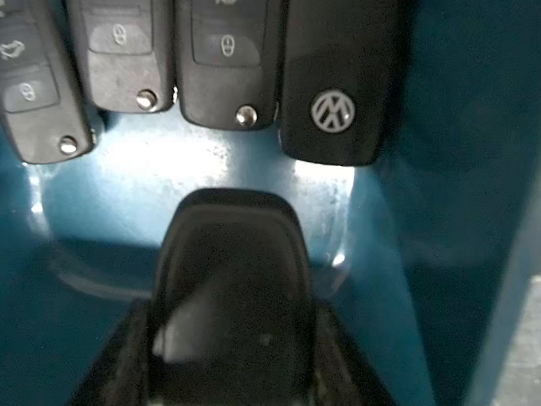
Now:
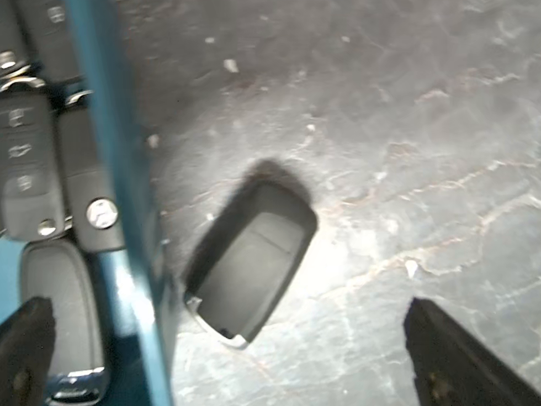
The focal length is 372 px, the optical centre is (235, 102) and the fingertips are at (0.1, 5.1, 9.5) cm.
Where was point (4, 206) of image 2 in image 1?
[186, 70]
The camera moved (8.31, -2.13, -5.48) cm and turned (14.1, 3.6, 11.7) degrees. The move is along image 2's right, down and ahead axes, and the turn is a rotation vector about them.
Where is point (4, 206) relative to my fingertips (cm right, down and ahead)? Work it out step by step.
In image 1: (186, 70)
Lens distortion: small
Without the rotation = (186, 70) rotated by (-14.1, -3.6, -11.7) degrees = (165, 175)
Parallax in x = 165 - 4 = 161 px
Pixels from centre = 165 - 235 = -70 px
Depth = (focal length * move right - pixels from centre * move ahead) / parallax = (372 * 8.31 - (-70) * (-5.48)) / 161 = (3091.32 - 383.6) / 161 = 2707.72 / 161 = 16.8 cm
Right of the camera ≈ -10.4 cm
Down from the camera ≈ 4.4 cm
Offset = (right, down, depth) - fingertips = (-10.4, 4.4, 16.8) - (0.1, 5.1, 9.5) = (-10.5, -0.7, 7.3) cm
Between the fingers? no
